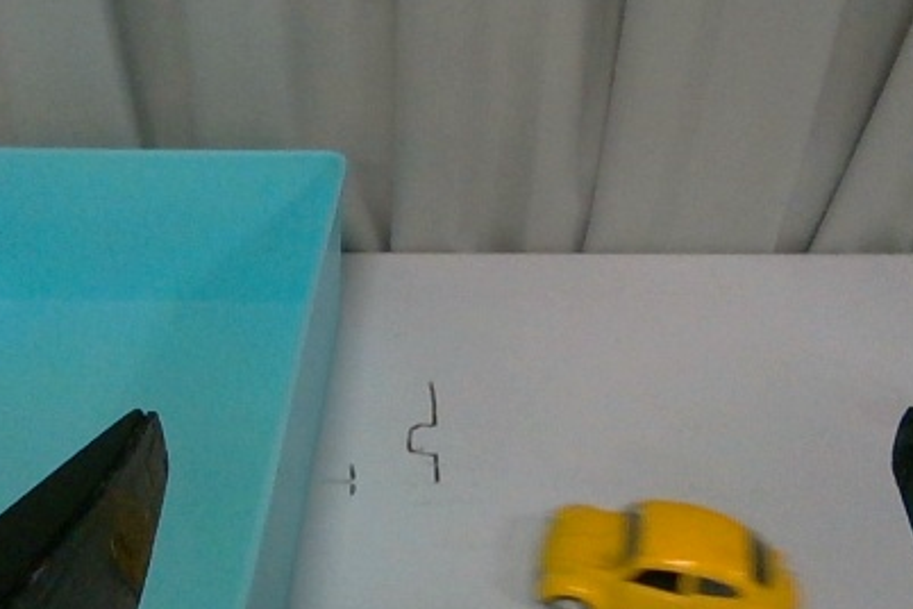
With x growing to the right, is centre_x minus the light blue open bin at [305, 351]'s x greater than zero?
yes

Which half of the frame is the better place to drop a tool that must not touch the yellow beetle toy at [668, 571], left or right?
left

Turn this picture through a half turn: is the yellow beetle toy at [668, 571] then on the right or left of it?
left

